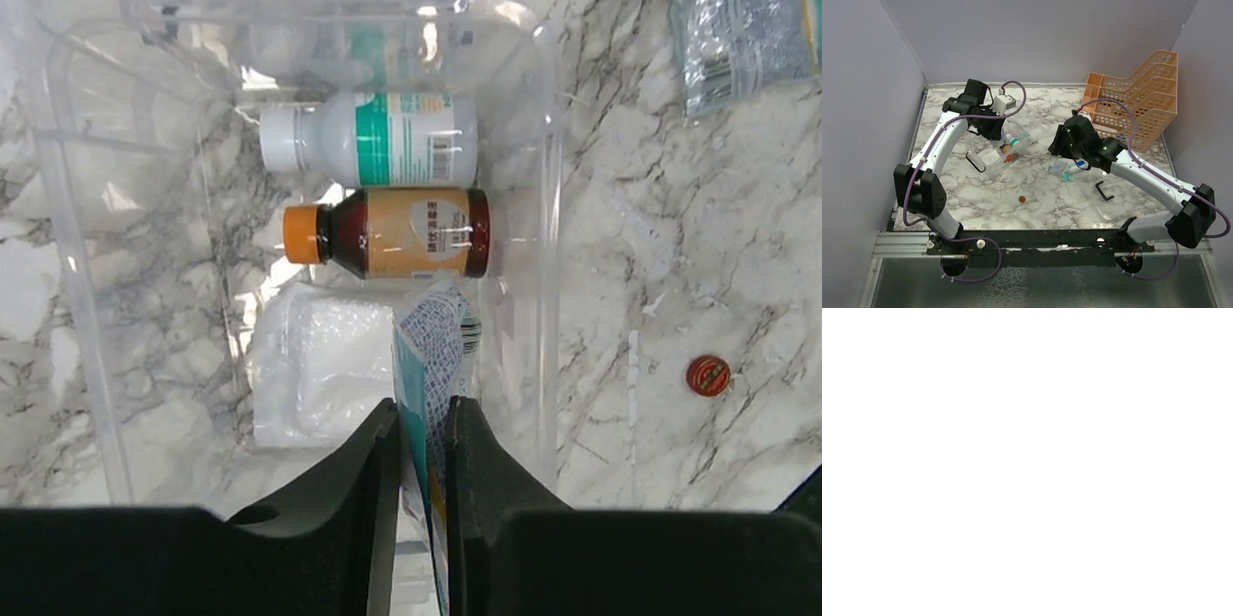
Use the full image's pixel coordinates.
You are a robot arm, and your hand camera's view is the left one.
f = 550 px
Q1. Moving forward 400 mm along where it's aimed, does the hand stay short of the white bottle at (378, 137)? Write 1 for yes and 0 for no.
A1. 0

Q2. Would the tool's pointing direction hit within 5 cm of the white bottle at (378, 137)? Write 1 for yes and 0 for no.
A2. 1

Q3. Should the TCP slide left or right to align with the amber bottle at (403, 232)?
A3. left

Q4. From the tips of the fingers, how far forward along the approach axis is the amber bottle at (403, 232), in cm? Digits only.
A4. 12.3

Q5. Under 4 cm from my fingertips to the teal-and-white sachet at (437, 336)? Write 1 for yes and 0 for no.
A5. 1

